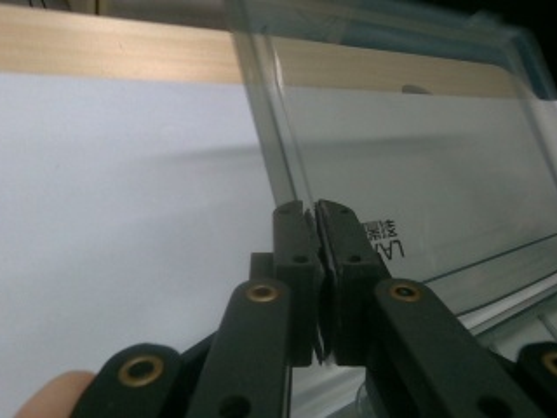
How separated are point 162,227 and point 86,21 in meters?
0.191

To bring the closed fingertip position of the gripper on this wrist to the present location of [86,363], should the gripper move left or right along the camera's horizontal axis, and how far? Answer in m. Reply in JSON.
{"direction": "left", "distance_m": 0.066}

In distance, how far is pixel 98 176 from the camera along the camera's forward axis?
15.4 cm

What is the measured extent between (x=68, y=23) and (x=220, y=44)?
107 mm

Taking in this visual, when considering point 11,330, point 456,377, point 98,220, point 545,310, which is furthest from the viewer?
point 545,310

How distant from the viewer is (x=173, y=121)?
0.191 m

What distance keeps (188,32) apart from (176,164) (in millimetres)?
172

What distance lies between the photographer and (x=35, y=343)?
11.0cm

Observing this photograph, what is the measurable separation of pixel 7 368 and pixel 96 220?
0.056 m

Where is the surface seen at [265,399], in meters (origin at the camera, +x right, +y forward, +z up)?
(-0.002, 0.049, -0.025)

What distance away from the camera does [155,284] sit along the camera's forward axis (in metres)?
0.134

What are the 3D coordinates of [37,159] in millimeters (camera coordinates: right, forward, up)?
(-96, 149, 20)

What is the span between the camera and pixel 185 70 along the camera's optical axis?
0.858ft

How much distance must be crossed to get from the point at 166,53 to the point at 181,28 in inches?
1.67

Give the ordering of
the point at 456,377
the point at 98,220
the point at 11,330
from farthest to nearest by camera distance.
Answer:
the point at 98,220, the point at 11,330, the point at 456,377

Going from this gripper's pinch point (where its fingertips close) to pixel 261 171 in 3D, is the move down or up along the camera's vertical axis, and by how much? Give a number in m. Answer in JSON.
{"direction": "up", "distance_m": 0.026}

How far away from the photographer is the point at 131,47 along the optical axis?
25.5 centimetres

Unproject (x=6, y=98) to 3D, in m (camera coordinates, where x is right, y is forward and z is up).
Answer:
(-0.119, 0.162, 0.048)

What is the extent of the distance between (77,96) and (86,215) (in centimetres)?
7.0

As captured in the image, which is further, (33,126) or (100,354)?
(33,126)

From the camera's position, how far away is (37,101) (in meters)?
0.167

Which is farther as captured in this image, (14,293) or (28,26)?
(28,26)

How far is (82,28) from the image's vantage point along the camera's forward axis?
0.248 metres

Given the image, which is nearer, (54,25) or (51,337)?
(51,337)

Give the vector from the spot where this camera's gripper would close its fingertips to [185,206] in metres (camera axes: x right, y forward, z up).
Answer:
(-0.048, 0.047, 0.009)

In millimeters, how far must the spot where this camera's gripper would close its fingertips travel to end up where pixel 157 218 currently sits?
69

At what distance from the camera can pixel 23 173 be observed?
143mm
